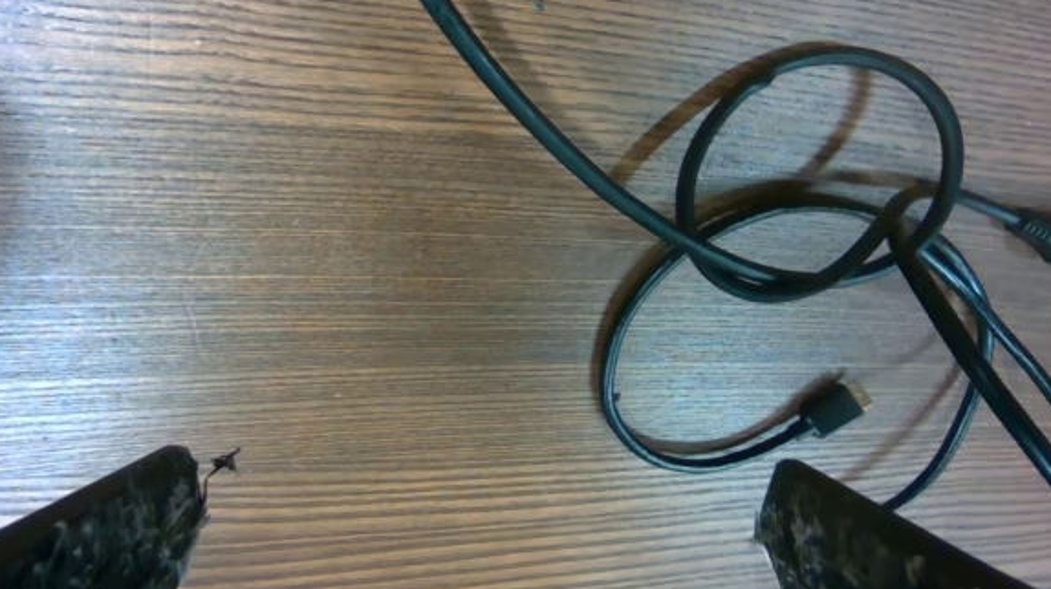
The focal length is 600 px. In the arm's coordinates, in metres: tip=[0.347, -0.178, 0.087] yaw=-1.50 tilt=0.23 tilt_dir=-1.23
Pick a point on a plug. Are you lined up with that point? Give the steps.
Plug: at (837, 403)
Spot straight below the gripper: (418, 260)
Gap right in the picture ≈ 0.170 m
Gap up in the picture ≈ -0.073 m
Picture right, in the arm's axes = (cos(yaw), sin(yaw)) = (cos(-1.50), sin(-1.50)) = (0.071, -0.997)
Picture up, in the arm's axes = (-sin(yaw), cos(yaw)) = (0.997, 0.071)
Move = gap right × picture right + gap up × picture up = 0.170 × (0.071, -0.997) + (-0.073) × (0.997, 0.071) = (-0.061, -0.175) m
Target = tip + move = (0.347, -0.178) + (-0.061, -0.175) = (0.286, -0.353) m
Length of the move = √((-0.061)² + (-0.175)²) = 0.185 m
Lined up (within 0.02 m)? 0.185 ≥ 0.02, so no
